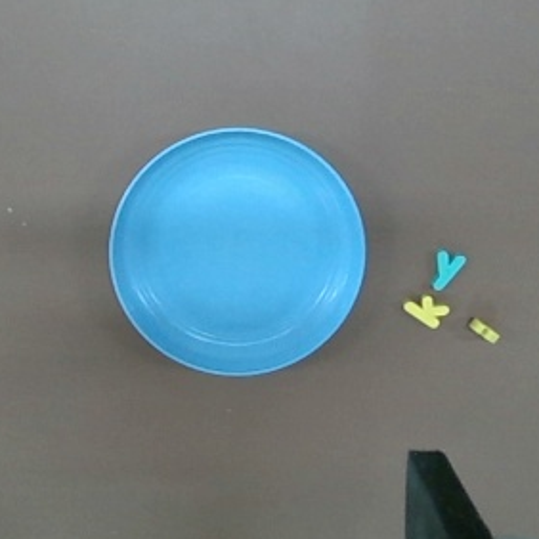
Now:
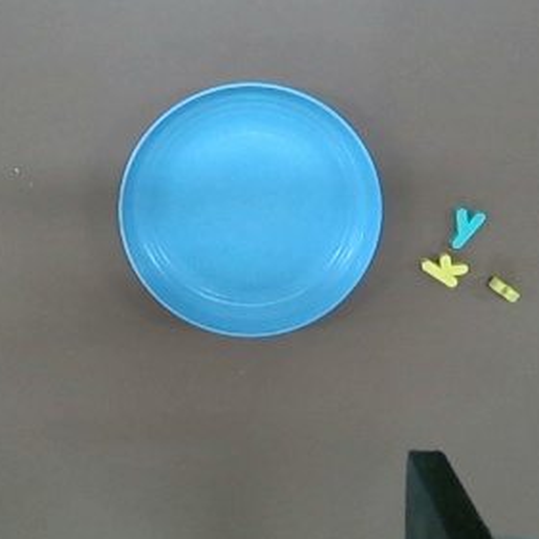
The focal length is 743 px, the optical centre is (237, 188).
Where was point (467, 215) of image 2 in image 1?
[448, 257]
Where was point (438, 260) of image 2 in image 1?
[420, 302]
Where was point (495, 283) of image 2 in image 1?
[476, 324]
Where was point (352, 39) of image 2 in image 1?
[337, 87]
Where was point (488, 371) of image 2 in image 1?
[469, 411]
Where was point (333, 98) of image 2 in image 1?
[319, 143]
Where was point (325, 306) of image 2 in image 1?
[310, 346]
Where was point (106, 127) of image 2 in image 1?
[98, 168]
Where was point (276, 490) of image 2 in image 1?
[260, 530]
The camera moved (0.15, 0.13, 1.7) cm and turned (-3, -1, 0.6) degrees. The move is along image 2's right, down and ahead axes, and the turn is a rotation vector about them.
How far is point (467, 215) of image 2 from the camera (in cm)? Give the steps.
Match in image 1: (448, 257)
Lens distortion: small
With the camera's turn undone = (448, 257) rotated by (3, 1, -0.6) degrees = (462, 216)
Shift in x = 462 − 467 = -5 px, too small to triangulate
Depth ≈ 58.1 cm
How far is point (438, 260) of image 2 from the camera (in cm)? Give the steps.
Match in image 1: (420, 302)
Lens distortion: small
With the camera's turn undone = (420, 302) rotated by (3, 1, -0.6) degrees = (434, 261)
Shift in x = 434 − 438 = -4 px, too small to triangulate
Depth ≈ 59.2 cm
